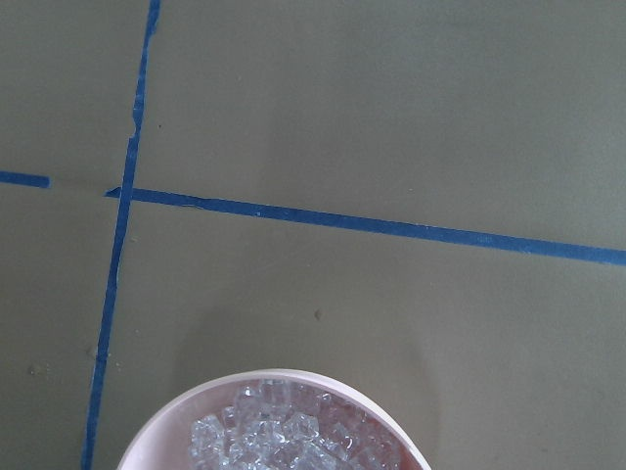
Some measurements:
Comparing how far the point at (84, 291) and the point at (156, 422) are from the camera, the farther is the point at (84, 291).
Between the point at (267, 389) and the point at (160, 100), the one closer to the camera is the point at (267, 389).
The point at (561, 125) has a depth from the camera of 32 cm.
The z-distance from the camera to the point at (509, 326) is 32 cm.
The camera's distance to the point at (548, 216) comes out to 32 cm.
